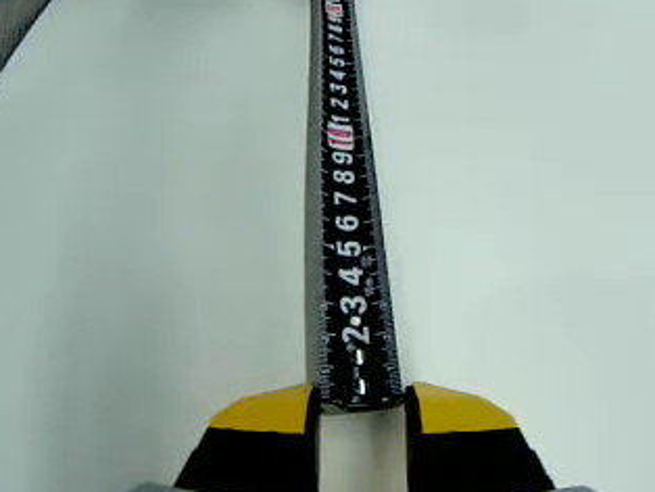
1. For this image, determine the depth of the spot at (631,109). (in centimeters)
18.8 cm
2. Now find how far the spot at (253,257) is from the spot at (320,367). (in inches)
2.0 in
